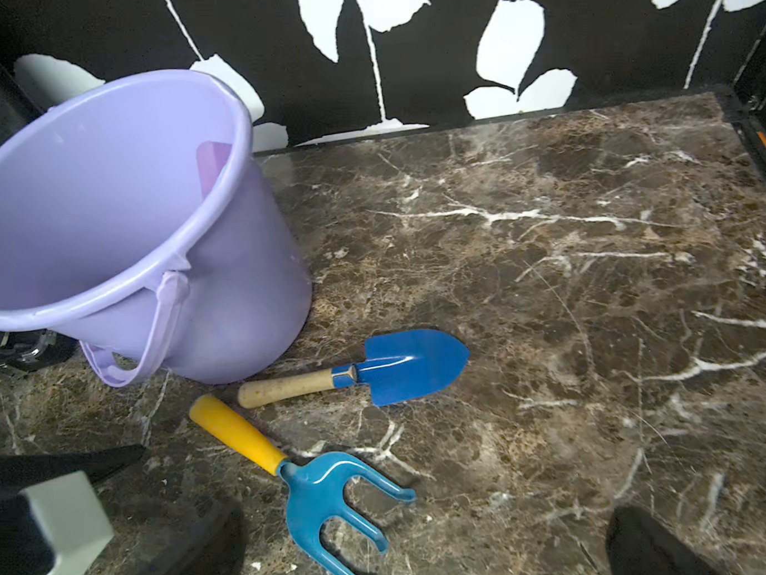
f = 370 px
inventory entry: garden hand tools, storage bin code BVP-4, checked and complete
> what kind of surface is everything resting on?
a brown marble-look surface with white veins
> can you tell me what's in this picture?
a light purple bucket sits beside a small blue trowel and a blue hand fork with a yellow handle, with a black and white leaf pattern behind them.
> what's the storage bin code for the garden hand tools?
the storage bin code is BVP-4.
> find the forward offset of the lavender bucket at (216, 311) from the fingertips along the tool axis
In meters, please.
That'd be 0.175 m.
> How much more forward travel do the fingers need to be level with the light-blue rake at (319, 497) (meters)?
Estimated 0.142 m.
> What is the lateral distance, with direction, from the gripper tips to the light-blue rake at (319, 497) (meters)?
Probably 0.084 m to the left.
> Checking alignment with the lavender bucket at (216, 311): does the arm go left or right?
From what I can see, left.
